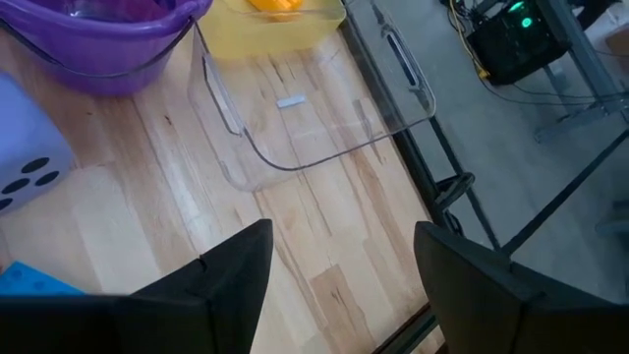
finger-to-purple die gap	0.221 m.
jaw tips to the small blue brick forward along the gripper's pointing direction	0.094 m.
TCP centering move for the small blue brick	0.221 m to the left; 0.096 m down.
